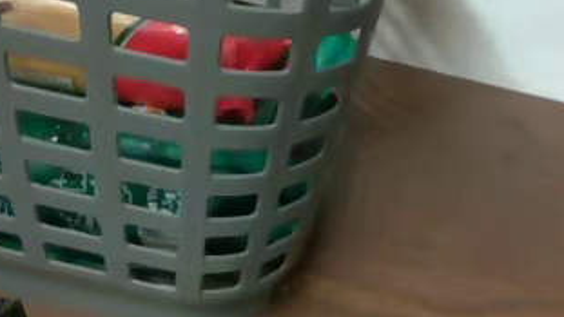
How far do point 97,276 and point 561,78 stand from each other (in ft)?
1.62

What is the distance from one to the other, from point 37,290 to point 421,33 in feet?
1.42

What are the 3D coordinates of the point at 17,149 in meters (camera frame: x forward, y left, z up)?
(0.241, 0.099, 0.004)

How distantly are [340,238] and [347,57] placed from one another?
168mm

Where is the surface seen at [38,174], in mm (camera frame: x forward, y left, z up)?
(254, 96, -6)

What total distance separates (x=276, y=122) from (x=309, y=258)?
0.508 ft

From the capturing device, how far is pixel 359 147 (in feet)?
1.52

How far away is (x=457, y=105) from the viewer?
21.44 inches

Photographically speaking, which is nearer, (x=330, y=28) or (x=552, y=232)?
(x=330, y=28)

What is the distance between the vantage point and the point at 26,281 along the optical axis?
30.7cm

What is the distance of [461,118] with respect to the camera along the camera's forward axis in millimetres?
524

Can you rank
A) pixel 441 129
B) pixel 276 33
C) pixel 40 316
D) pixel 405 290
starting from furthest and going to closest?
pixel 441 129 > pixel 405 290 > pixel 40 316 > pixel 276 33

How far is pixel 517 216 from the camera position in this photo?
1.343 ft

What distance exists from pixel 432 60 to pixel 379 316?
0.36 m

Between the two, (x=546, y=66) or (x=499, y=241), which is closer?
(x=499, y=241)

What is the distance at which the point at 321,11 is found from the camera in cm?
19.2

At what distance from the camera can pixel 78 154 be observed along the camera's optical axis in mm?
235

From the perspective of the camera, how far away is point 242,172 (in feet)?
0.76

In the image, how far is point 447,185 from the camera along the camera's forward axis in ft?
1.41

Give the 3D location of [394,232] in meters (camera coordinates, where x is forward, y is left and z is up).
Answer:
(0.380, -0.074, -0.048)

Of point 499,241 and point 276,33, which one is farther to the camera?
point 499,241

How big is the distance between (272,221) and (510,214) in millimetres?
232

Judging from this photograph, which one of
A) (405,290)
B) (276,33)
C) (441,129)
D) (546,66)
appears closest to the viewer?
(276,33)
